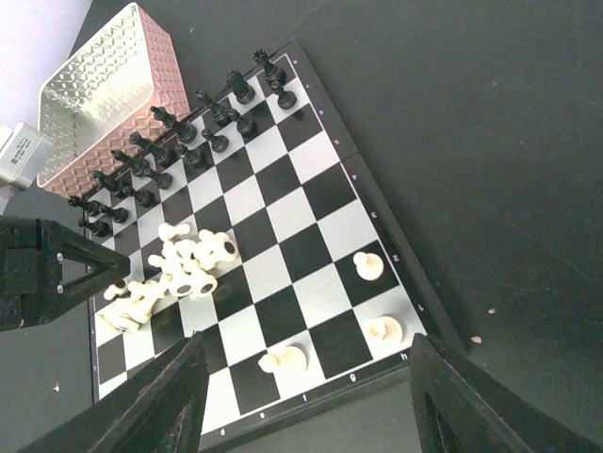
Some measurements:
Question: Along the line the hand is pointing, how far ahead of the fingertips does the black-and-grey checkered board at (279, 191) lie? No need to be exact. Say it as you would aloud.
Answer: nineteen centimetres

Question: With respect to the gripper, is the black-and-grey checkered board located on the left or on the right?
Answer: left

